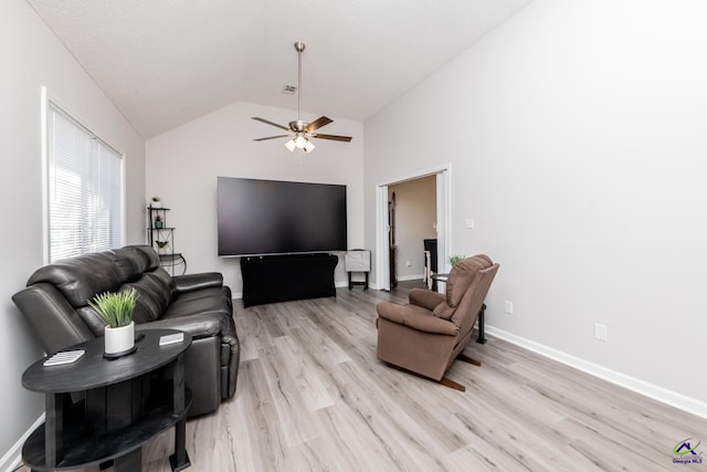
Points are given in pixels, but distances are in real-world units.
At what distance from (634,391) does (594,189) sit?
1.59 m

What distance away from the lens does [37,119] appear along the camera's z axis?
5.78 feet

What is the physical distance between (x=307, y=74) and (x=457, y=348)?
158 inches

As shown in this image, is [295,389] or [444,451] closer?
[444,451]

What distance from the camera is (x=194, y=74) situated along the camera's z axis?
329 cm

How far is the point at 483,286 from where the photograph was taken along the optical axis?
2236mm

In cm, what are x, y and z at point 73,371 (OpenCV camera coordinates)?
(-118, 57, 117)

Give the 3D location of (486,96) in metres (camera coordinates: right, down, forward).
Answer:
(1.54, -1.61, 3.21)

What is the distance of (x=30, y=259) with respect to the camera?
5.53ft

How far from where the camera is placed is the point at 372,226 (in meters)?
5.58

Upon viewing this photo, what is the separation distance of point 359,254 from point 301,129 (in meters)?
2.97

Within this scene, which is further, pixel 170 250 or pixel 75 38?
pixel 170 250

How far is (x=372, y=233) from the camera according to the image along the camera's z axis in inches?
220

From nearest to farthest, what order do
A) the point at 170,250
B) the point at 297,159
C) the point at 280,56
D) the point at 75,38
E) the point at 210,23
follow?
the point at 75,38 → the point at 210,23 → the point at 280,56 → the point at 170,250 → the point at 297,159

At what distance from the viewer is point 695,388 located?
1.86 metres

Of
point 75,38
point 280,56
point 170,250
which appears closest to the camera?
point 75,38

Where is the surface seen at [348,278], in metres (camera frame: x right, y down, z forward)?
(-0.10, 0.87, 5.75)

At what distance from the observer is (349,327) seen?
11.4ft

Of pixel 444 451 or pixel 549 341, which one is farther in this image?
pixel 549 341

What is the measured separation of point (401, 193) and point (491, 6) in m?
3.93

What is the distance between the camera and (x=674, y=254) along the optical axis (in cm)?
195

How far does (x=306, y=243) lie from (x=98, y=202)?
284 centimetres

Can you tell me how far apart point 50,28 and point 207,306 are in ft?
7.64
